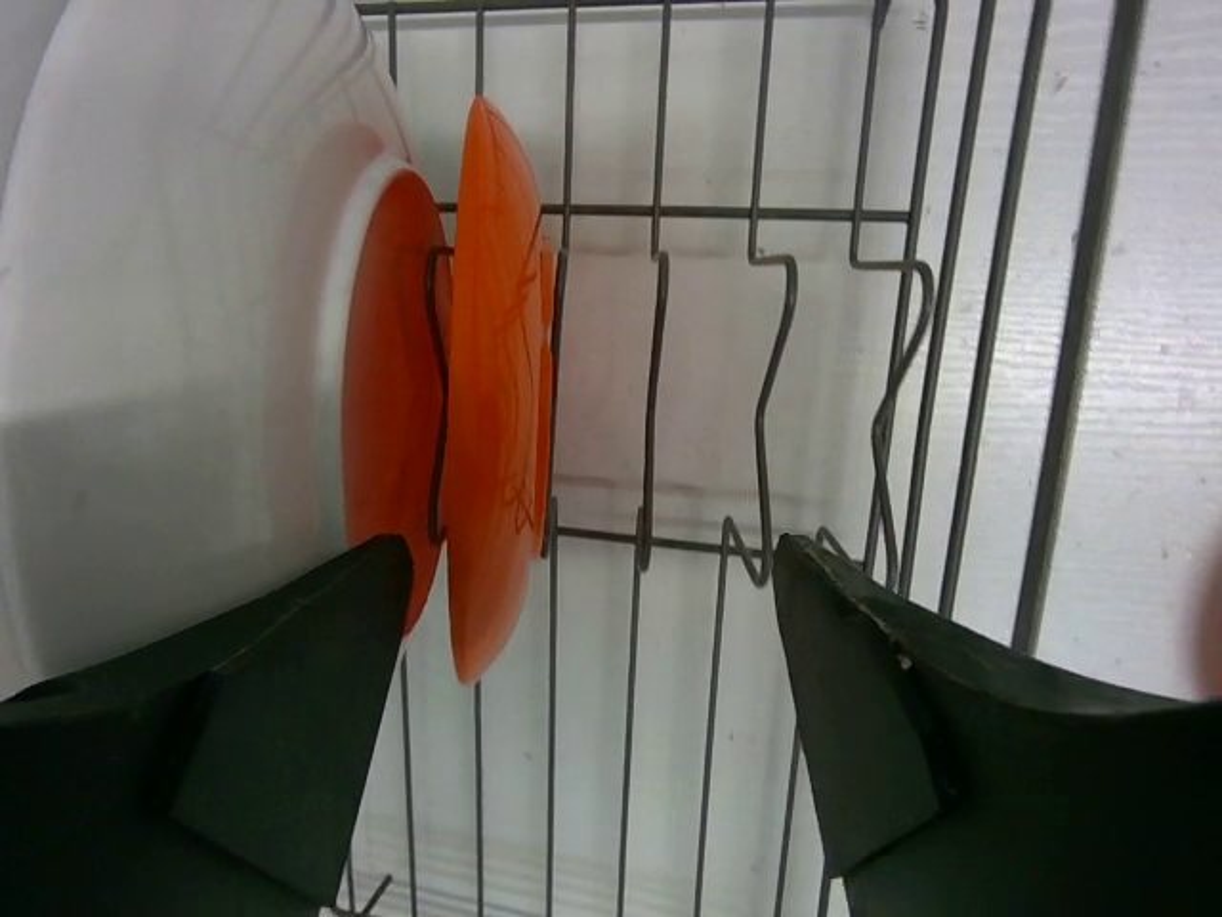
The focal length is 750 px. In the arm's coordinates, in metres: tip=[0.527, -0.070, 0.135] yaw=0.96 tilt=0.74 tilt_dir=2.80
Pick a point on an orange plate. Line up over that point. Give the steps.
Orange plate: pixel (499, 438)
Spot straight below the gripper: (681, 454)
Gap right in the picture ≈ -0.018 m
Gap up in the picture ≈ 0.023 m
Picture right, in the arm's axes = (cos(yaw), sin(yaw)) = (cos(0.96), sin(0.96)) = (0.574, 0.819)
Picture up, in the arm's axes = (-sin(yaw), cos(yaw)) = (-0.819, 0.574)
Move = gap right * picture right + gap up * picture up = -0.018 * (0.574, 0.819) + 0.023 * (-0.819, 0.574) = (-0.029, -0.002) m
Target = tip + move = (0.527, -0.070) + (-0.029, -0.002) = (0.498, -0.072) m
Distance to move = sqrt((-0.029)^2 + (-0.002)^2) = 0.029 m
Lined up to begin with (within 0.02 m)? 0.029 >= 0.02, so no
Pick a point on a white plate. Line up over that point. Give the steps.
White plate: pixel (188, 142)
Spot straight below the gripper: (681, 454)
Gap right in the picture ≈ -0.046 m
Gap up in the picture ≈ 0.071 m
Picture right, in the arm's axes = (cos(yaw), sin(yaw)) = (cos(0.96), sin(0.96)) = (0.574, 0.819)
Picture up, in the arm's axes = (-sin(yaw), cos(yaw)) = (-0.819, 0.574)
Move = gap right * picture right + gap up * picture up = -0.046 * (0.574, 0.819) + 0.071 * (-0.819, 0.574) = (-0.085, 0.003) m
Target = tip + move = (0.527, -0.070) + (-0.085, 0.003) = (0.442, -0.067) m
Distance to move = sqrt((-0.085)^2 + 0.003^2) = 0.085 m
Lined up to begin with (within 0.02 m)? 0.085 >= 0.02, so no
